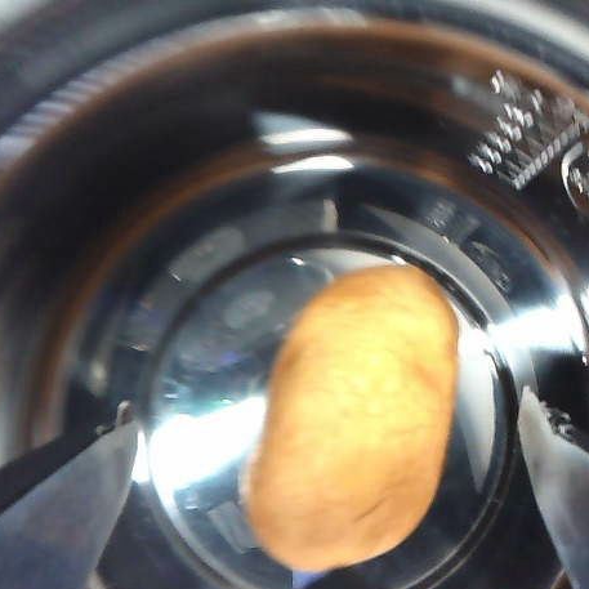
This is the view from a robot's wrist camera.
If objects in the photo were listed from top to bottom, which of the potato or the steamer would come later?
the potato
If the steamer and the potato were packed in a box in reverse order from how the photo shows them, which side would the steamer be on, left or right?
left
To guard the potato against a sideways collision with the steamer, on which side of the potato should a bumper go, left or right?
right
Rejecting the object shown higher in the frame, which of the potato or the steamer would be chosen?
the potato
